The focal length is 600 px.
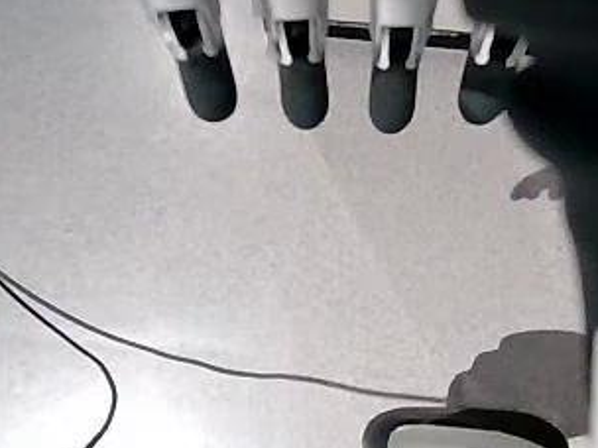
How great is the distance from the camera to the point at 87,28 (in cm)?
75.0

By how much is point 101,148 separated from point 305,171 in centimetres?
22.2

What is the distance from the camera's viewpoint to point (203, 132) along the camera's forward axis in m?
0.703

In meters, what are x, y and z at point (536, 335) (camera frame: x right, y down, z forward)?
(0.248, 0.114, 0.605)

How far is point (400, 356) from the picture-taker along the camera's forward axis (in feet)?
1.987

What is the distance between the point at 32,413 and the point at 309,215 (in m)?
0.343

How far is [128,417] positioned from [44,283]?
0.168 meters

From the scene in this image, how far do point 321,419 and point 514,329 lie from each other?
0.224 meters

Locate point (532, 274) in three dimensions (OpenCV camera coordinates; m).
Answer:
(0.249, 0.053, 0.629)

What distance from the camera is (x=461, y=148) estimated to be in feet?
2.239

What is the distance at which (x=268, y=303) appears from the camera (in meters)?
0.632

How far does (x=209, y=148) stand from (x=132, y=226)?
0.120m

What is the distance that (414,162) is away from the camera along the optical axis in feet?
2.234

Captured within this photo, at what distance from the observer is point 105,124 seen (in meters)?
0.710

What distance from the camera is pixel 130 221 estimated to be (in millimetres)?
670

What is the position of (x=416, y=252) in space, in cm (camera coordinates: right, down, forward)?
(12.7, 3.0, 64.7)

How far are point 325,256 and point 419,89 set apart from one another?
22.2 centimetres

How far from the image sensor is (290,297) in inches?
24.94
